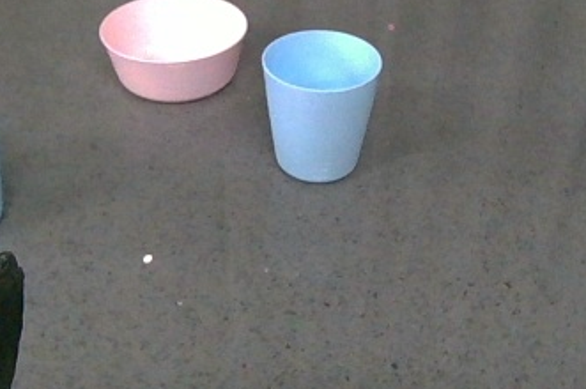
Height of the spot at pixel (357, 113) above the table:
5.7 centimetres.
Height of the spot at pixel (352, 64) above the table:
6.6 centimetres.
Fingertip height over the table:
23.0 centimetres.
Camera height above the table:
30.4 centimetres.
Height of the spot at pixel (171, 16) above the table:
2.8 centimetres.
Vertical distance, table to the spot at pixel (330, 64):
6.1 centimetres.
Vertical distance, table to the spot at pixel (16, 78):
0.0 centimetres.
